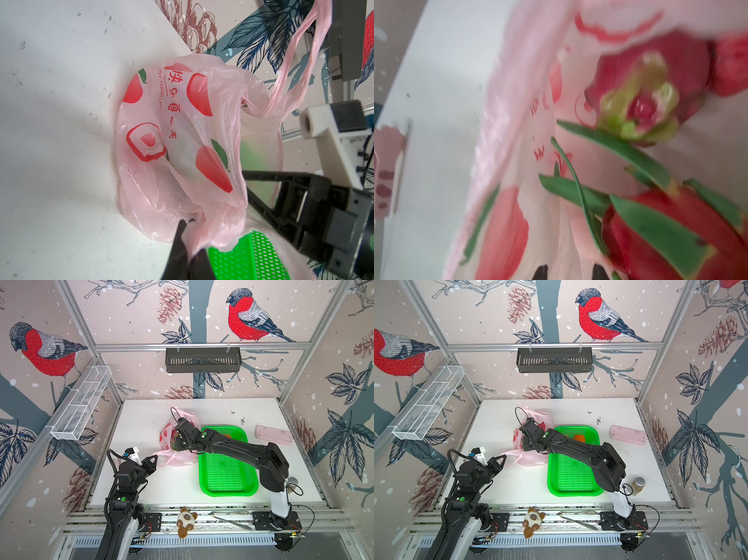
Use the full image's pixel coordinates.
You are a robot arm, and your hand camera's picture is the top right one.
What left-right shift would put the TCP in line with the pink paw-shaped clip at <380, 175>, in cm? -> I'd say 26.9 centimeters left.
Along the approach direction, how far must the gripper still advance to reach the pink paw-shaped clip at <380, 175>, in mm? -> I'd say 193 millimeters.
